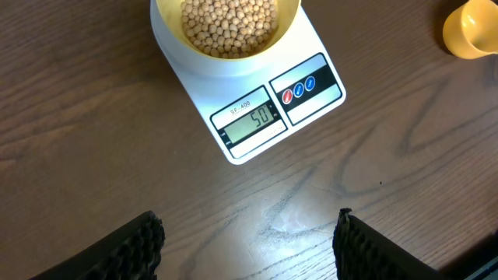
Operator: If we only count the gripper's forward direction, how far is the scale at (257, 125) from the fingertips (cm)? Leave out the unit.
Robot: 18.0
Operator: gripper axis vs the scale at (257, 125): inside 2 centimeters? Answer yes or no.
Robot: no
